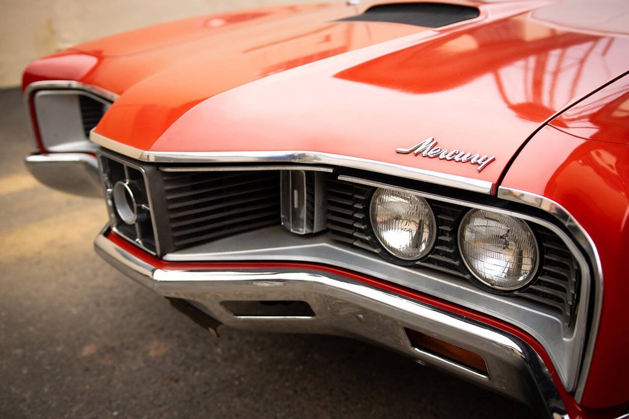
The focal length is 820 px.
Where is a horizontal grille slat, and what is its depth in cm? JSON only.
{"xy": [213, 188], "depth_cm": 175.4}
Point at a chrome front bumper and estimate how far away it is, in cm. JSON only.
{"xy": [351, 320], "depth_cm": 164.5}
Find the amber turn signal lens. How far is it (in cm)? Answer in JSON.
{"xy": [447, 351], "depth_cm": 155.9}
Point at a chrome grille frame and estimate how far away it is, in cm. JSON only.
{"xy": [111, 210], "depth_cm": 190.5}
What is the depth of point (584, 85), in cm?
152.4
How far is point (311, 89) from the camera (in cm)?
167.7
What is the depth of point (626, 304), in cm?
132.9
